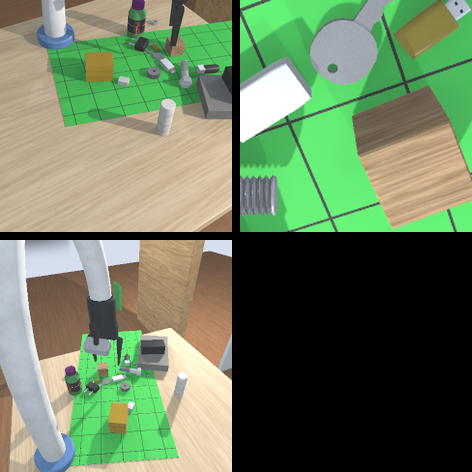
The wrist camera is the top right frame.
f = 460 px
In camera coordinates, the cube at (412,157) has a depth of 6 in.
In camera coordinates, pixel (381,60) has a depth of 7 in.
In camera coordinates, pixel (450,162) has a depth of 6 in.
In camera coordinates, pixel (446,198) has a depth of 7 in.
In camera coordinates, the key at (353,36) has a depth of 7 in.
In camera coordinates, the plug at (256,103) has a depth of 7 in.
